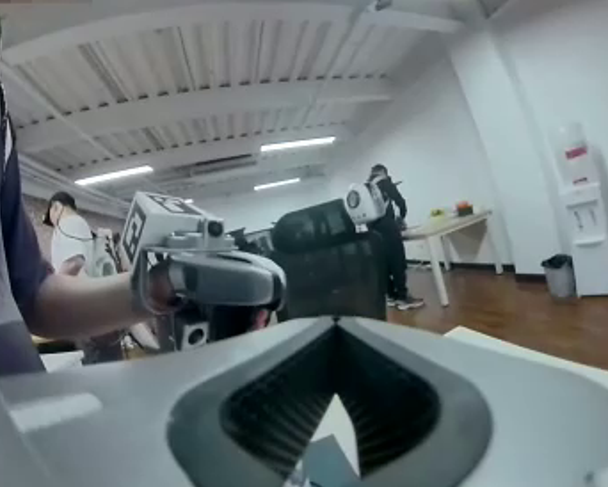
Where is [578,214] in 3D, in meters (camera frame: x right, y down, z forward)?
(1.939, -0.115, 1.350)

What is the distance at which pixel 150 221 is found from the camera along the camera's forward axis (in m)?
0.223

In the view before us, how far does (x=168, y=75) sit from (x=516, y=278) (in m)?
4.354

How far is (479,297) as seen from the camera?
2315mm

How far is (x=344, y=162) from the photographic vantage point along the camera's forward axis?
521.4 cm

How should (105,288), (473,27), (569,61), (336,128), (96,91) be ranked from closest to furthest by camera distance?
(105,288)
(569,61)
(473,27)
(96,91)
(336,128)

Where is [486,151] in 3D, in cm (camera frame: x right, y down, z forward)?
(175.0, -83.2, 212.8)

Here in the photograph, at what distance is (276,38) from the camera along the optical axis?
2.231m

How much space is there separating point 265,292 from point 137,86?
140.23 inches

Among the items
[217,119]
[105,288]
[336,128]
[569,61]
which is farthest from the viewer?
[336,128]

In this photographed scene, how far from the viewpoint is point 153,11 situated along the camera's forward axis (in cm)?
128.1

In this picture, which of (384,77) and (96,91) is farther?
(384,77)

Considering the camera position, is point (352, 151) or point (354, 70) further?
point (352, 151)

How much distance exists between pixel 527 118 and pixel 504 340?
71.46 inches

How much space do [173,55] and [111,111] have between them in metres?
1.246

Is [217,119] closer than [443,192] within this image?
No

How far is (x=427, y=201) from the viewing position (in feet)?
11.368

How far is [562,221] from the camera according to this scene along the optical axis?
168.9cm

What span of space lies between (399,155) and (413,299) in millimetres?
2166

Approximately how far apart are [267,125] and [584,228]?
4617 mm

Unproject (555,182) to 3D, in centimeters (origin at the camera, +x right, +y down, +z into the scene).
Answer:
(213.5, -43.4, 168.0)

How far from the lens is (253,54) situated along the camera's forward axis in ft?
8.067

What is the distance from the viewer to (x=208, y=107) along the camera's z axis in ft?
9.751
